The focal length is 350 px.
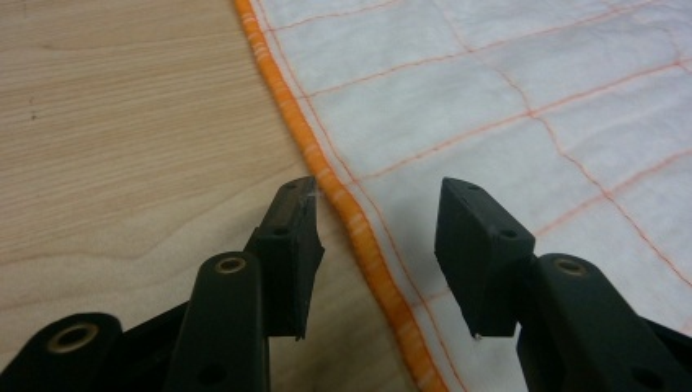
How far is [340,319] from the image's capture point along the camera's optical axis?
0.337 ft

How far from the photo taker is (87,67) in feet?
0.474

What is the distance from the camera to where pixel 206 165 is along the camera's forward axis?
0.411 ft

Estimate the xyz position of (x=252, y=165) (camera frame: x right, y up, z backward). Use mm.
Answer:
(-33, 11, -127)

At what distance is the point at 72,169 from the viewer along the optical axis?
0.396 ft

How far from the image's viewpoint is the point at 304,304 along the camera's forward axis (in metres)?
0.078

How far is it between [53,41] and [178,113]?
7.2 centimetres

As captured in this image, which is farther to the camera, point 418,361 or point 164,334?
point 418,361

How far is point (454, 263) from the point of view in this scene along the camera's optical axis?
0.282 feet

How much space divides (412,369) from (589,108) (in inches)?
5.35

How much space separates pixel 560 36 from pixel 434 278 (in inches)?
5.89

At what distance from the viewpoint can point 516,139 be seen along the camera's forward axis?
14.2 centimetres

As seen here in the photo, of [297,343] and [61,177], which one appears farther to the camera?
[61,177]

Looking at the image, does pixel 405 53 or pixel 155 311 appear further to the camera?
pixel 405 53

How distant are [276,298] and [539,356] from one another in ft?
0.166

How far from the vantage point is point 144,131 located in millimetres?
131

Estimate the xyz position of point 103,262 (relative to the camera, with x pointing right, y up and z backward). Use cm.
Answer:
(-7.3, -2.0, -10.6)

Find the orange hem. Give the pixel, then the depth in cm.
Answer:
(359, 234), 11.4 cm
